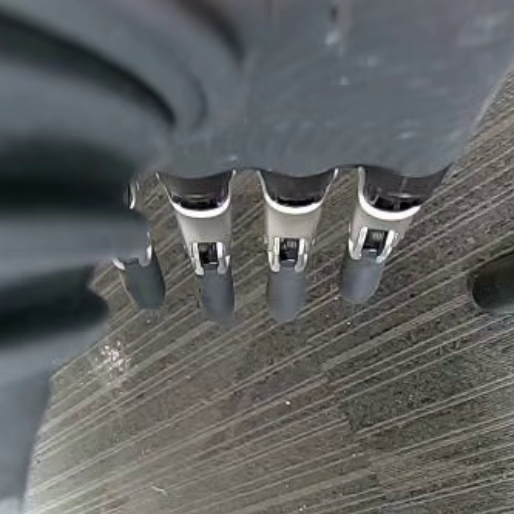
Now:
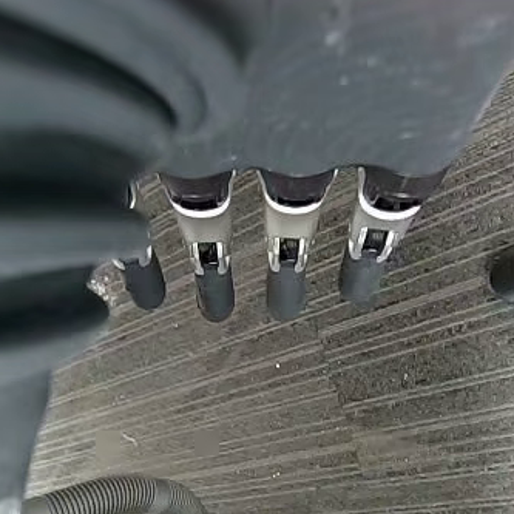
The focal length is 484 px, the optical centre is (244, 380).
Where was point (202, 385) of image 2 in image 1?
[221, 429]
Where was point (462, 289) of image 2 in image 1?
[449, 308]
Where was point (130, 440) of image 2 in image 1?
[160, 491]
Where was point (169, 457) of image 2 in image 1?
[198, 503]
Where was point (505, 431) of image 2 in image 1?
out of view
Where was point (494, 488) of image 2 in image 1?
out of view
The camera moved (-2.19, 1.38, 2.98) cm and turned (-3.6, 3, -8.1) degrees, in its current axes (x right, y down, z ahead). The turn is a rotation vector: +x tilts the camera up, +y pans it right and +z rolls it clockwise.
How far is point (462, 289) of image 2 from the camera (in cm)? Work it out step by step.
In image 1: (449, 308)
Lens distortion: small
Without the rotation = (449, 308) rotated by (3.6, -3, 8.1) degrees = (432, 306)
Disparity in x = 432 − 462 = -30 px
Pixels from centre = 432 − 244 = 188 px
Depth = (focal length × move right − pixels from centre × move ahead) / disparity = (484 × (-2.19) − 188 × 2.98) / (-30) = (-1059.96 − 560.24) / (-30) = -1620.2 / (-30) = 54.0 cm
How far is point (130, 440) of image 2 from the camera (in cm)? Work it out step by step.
In image 1: (160, 491)
Lens distortion: small
Without the rotation = (160, 491) rotated by (3.6, -3, 8.1) degrees = (122, 446)
Disparity in x = 122 − 130 = -8 px, too small to triangulate
Estimated depth ≈ 84.0 cm
